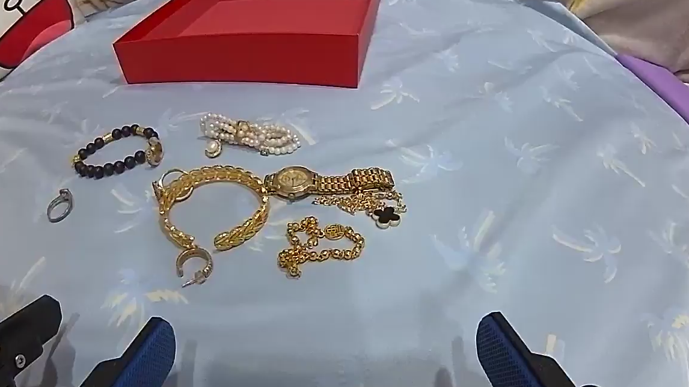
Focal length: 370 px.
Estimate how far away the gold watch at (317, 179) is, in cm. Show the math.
True size ≈ 7.0 cm
Edge pixels: (265, 185), (390, 172)
Apparent size = sqrt((390 - 265)^2 + (185 - 172)^2) = 126 px
Depth = focal length * true size / apparent size = 370 * 7.0 / 126 = 20.6 cm
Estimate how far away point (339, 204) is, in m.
0.196
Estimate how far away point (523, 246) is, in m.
0.174
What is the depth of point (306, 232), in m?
0.183
